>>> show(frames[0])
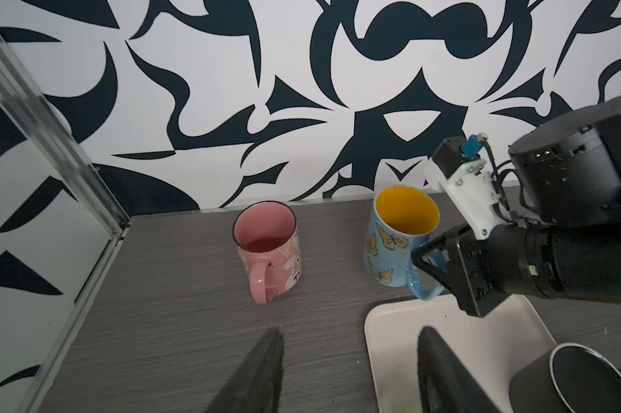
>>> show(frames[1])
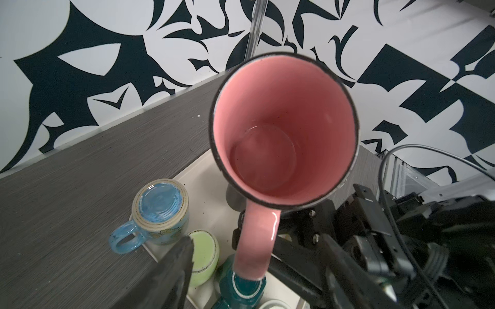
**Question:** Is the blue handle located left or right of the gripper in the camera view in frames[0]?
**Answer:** Right

